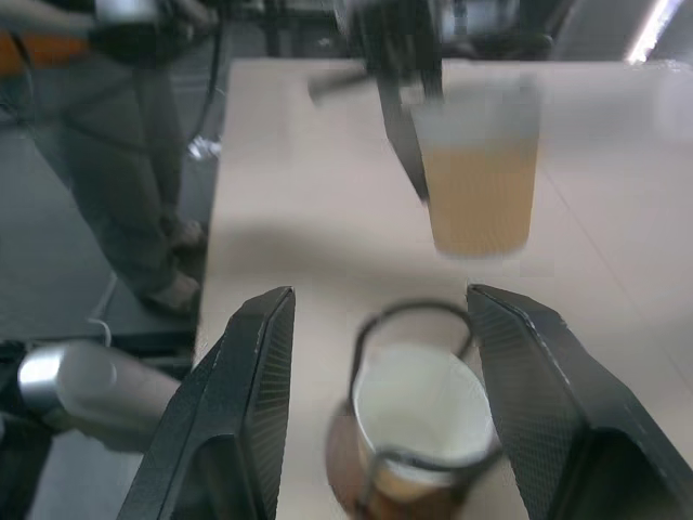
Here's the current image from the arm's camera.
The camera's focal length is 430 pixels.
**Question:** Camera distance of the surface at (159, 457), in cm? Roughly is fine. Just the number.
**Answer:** 6

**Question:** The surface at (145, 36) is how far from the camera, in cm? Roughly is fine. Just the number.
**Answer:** 29

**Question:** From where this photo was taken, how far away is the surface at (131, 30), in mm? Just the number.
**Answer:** 291

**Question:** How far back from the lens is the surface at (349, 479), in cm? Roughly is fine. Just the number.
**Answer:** 27

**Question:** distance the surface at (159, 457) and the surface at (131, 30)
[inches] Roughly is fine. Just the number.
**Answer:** 13

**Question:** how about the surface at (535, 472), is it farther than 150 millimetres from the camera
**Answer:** Nope

